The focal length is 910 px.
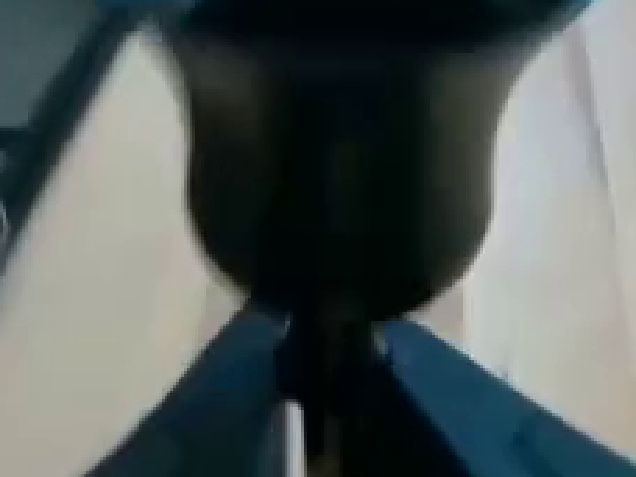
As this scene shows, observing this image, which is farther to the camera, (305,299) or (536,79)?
(536,79)

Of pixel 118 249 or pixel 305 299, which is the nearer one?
pixel 305 299

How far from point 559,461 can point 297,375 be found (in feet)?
0.095

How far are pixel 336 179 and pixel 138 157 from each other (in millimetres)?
253

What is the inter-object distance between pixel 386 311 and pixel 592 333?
19.2 centimetres

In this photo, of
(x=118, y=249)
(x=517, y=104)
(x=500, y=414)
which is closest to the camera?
(x=500, y=414)

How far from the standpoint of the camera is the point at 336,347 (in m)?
0.087

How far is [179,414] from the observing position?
2.95 inches

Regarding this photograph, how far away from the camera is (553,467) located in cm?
6.9

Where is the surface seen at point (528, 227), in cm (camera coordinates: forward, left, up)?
(29.3, -6.6, 0.4)

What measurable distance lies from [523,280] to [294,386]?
196 millimetres

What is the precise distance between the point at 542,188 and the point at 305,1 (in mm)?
233

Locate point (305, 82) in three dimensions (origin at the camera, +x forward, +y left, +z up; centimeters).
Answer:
(6.9, 0.1, 1.2)

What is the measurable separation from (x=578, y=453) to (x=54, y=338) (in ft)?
0.691

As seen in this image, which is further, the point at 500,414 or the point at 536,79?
the point at 536,79

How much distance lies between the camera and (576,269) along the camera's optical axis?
11.02 inches

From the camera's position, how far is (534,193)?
12.02 inches

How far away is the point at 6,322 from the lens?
0.263 m

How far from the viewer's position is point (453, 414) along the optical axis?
0.077m

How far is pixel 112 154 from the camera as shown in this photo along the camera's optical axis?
0.320 m

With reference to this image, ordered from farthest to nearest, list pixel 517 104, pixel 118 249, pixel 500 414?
pixel 517 104 > pixel 118 249 > pixel 500 414

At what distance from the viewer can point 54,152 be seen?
1.041ft

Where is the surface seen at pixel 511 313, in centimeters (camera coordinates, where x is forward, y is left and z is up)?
(26.7, -5.5, -2.1)
